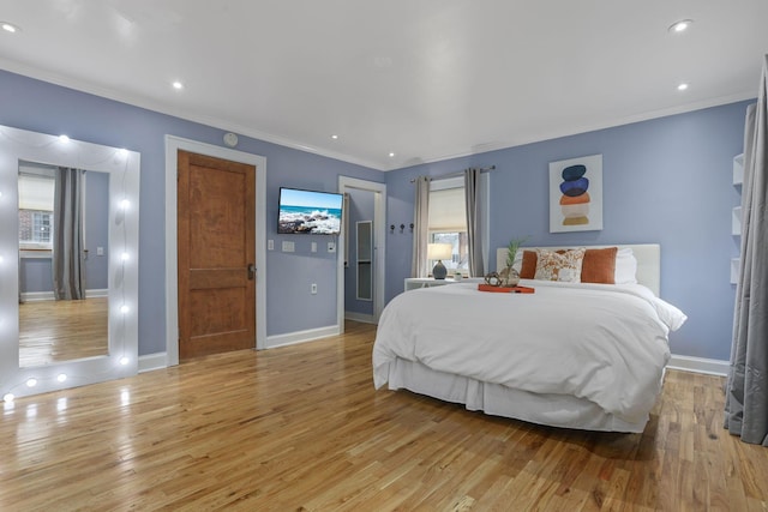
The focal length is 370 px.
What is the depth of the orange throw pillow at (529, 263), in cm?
402.7
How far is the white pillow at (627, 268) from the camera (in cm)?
353.3
